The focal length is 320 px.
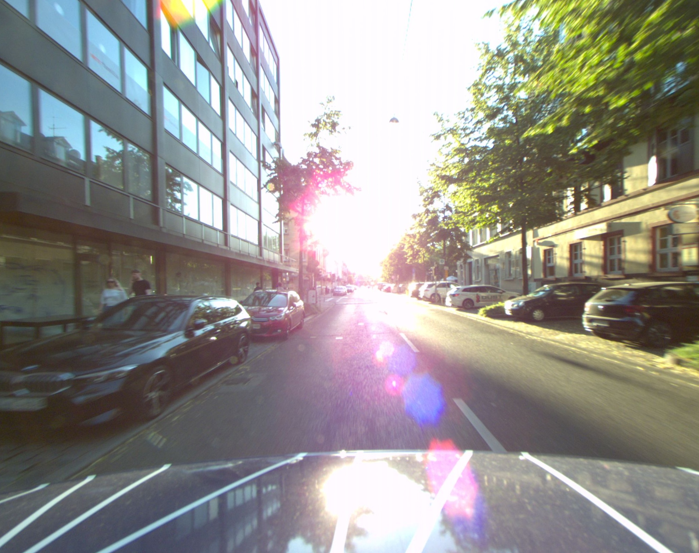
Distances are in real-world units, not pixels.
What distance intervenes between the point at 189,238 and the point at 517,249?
23.2 meters

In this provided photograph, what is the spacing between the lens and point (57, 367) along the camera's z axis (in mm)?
3605

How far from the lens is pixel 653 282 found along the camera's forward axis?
1312 cm

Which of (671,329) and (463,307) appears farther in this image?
(463,307)

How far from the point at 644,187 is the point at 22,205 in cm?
2038

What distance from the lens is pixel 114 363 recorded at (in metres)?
3.81

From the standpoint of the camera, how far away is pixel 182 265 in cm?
1387

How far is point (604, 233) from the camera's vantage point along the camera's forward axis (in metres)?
15.8

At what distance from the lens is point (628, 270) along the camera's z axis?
14.4 m

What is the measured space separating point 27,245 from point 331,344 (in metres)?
7.54

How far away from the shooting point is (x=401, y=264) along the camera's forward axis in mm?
63943

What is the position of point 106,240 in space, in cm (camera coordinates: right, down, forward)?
(-636, -94, 873)

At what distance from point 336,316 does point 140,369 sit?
14205mm

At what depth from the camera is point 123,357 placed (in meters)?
3.96

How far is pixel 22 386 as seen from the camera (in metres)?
3.35

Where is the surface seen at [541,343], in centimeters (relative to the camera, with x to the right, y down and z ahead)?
(542, 189, 878)

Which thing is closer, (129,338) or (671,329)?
(129,338)

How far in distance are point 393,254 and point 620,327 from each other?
195 feet

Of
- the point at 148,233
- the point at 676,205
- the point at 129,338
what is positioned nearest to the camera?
the point at 129,338

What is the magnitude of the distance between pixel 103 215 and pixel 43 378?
8.05 m

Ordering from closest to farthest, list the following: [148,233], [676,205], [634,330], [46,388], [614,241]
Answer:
[46,388] → [634,330] → [148,233] → [676,205] → [614,241]

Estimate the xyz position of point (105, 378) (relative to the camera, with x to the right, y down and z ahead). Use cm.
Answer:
(-261, 109, 350)

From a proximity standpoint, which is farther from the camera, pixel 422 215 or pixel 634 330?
pixel 422 215
